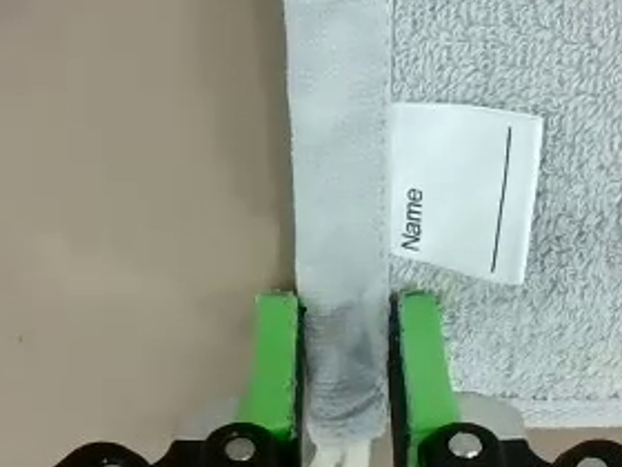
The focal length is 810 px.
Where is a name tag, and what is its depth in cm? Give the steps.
Location: (465, 194)
Endpoints: (390, 182), (534, 200)
Span in the image = √((534 - 390)² + (200 - 182)²) = 145 px
Real span ≈ 2.6 cm
Depth = focal length · real span / span in the image = 810 · 2.6 / 145 = 14.5 cm
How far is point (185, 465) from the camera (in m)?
0.10
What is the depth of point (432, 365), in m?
0.12
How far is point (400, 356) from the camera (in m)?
0.13
